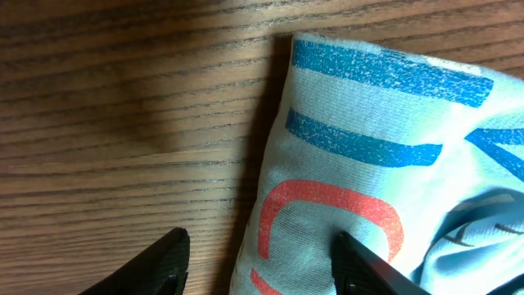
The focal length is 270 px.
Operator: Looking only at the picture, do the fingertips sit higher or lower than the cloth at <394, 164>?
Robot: Lower
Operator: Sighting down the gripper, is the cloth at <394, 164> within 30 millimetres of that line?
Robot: No
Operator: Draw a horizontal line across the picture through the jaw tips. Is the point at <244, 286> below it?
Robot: Yes
